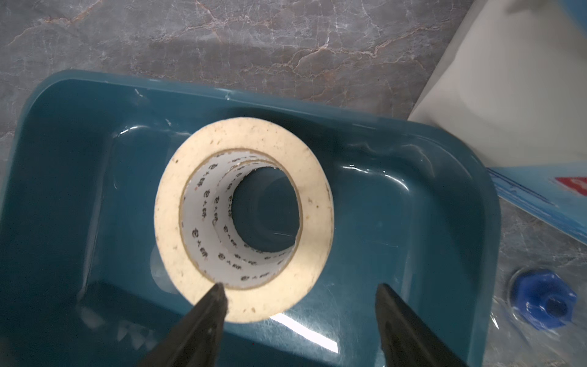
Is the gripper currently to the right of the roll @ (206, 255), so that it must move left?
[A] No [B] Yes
B
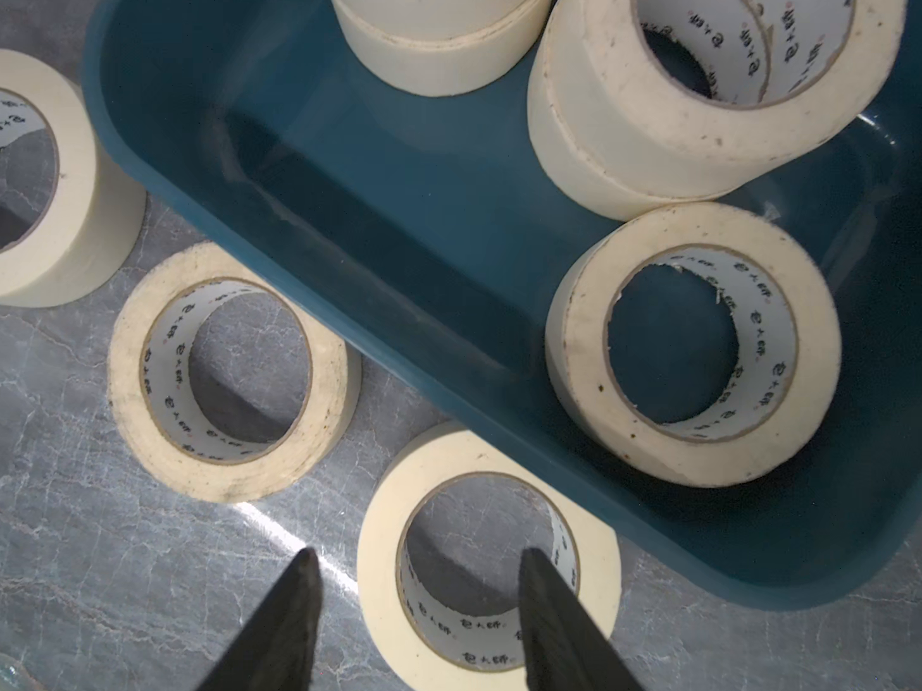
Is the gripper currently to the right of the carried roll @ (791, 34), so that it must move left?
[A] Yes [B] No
B
